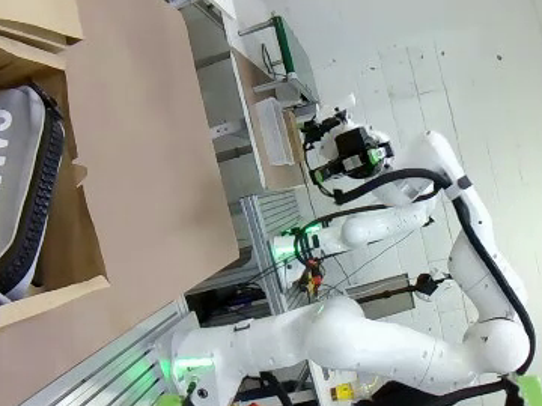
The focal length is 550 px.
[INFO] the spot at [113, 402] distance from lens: 83.9 centimeters
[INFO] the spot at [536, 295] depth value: 321.4 centimeters
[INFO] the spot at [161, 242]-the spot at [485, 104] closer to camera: The spot at [161, 242]
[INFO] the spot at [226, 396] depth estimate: 106.0 centimeters
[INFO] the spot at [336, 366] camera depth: 97.6 centimeters
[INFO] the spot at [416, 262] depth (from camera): 326.4 centimeters
